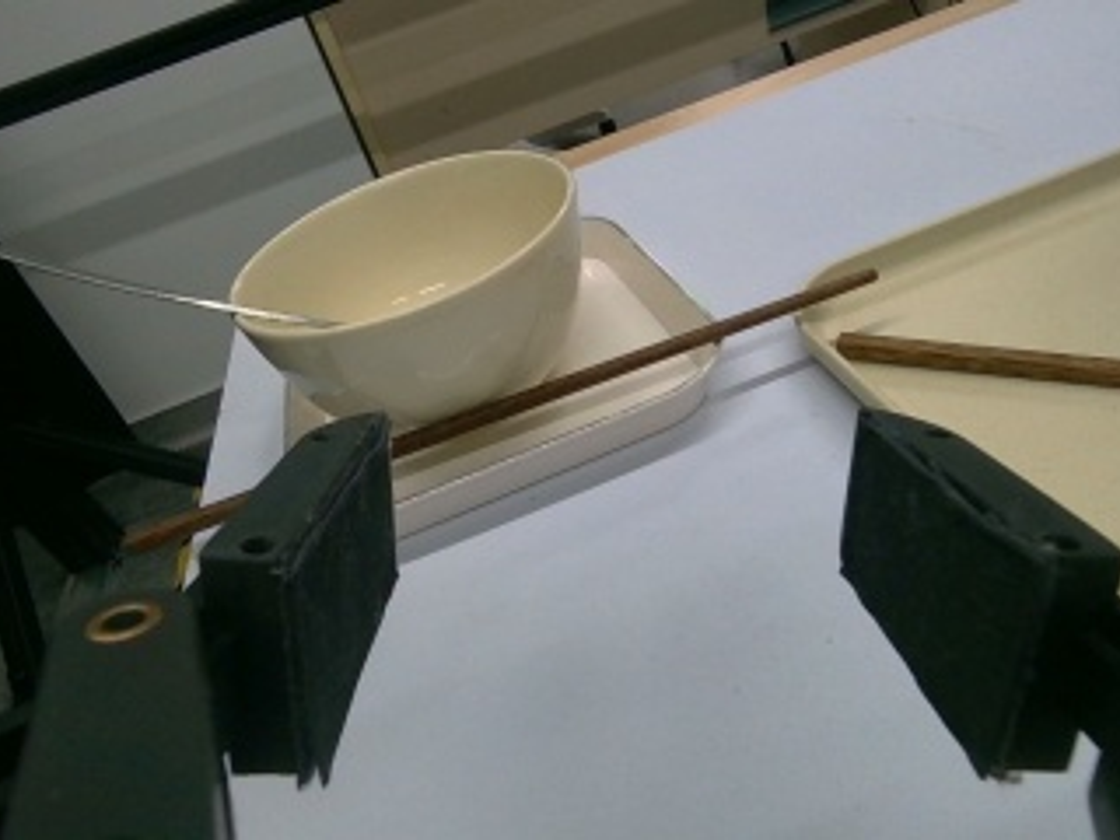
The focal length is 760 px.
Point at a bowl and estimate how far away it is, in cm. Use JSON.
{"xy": [432, 260], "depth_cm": 30.3}
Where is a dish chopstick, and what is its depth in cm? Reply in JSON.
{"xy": [180, 526], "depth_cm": 23.4}
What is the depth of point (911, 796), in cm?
14.2
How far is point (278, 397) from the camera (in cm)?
33.1
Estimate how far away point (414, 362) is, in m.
0.220
